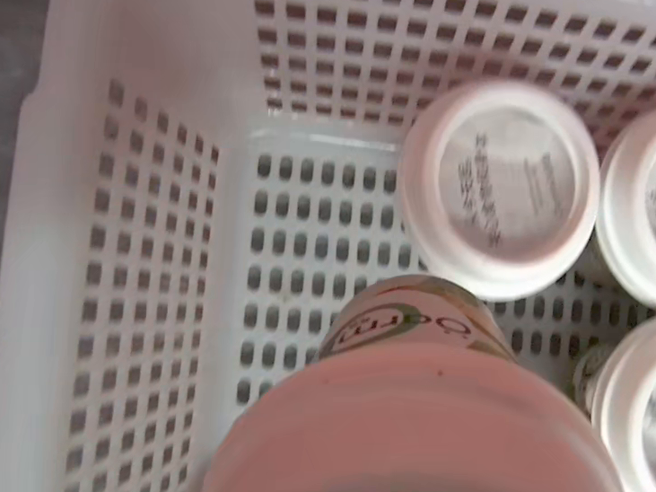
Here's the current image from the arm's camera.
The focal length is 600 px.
Give the depth of point [166, 396] relative to the camera. Report lengths in mm.
Answer:
about 237 mm
If I'm looking through this camera, how far away is point [46, 332] in mm?
Answer:
about 177 mm
the depth at point [332, 277] in mm?
Answer:
about 276 mm
distance from camera to point [24, 450] in mm?
Answer:
about 173 mm
What depth would a depth sensor at the camera report for point [523, 389] in mm?
Answer:
about 79 mm
does the camera sit more than 300 mm from point [519, 43]
Return a boolean.
Answer:
false
How far off is point [509, 39] from whoever took this picture in mm?
Answer:
about 206 mm
Give the 3D distance separating point [46, 332] and point [166, 396]. Report lengths in mm.
Answer:
about 70 mm
